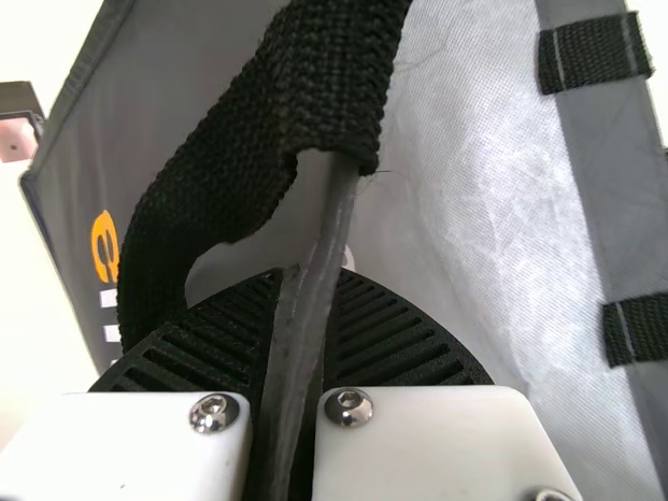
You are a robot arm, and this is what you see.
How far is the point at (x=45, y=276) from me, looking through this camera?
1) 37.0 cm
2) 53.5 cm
1
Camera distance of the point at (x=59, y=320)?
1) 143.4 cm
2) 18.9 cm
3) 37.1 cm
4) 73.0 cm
3
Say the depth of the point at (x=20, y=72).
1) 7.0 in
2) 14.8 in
2
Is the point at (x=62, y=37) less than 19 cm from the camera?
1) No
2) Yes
1
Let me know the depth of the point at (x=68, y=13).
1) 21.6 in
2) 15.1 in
2
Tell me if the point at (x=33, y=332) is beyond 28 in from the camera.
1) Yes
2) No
2
